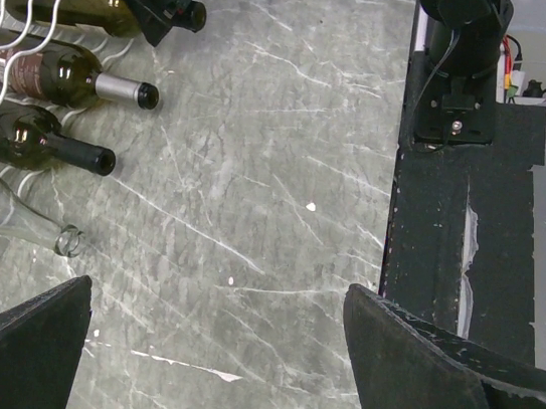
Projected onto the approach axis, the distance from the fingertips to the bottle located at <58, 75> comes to 372 mm.
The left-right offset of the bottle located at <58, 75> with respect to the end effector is 198 mm to the left.
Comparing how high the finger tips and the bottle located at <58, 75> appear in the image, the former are lower.
